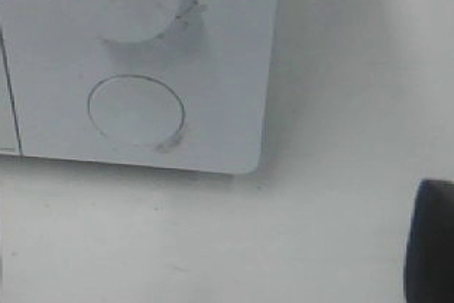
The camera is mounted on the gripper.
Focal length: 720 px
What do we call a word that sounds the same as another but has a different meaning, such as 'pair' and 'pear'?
Such a word is called a homophone.
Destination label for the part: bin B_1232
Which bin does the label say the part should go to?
Bin B_1232
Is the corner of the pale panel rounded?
Yes, the panel's lower right corner is rounded.
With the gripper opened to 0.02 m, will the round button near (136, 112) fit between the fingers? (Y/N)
N
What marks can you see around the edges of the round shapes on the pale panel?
There are dark, greyish smudges around their edges.
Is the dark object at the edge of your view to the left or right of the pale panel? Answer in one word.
Right
